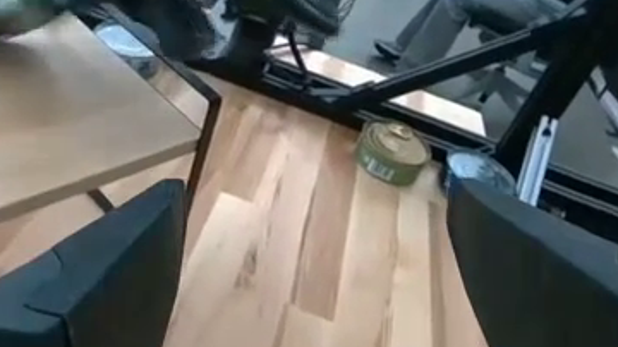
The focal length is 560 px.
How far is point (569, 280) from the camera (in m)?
0.07
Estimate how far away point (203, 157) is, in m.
0.40
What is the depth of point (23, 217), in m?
0.46
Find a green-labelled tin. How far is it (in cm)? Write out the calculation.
Location: (393, 153)
Edge pixels: (359, 135), (423, 168)
Span in pixels = √((423 - 359)² + (168 - 135)²) = 72 px
True span ≈ 8.4 cm
Distance = focal length · true span / span in pixels = 560 · 8.4 / 72 = 65.3 cm
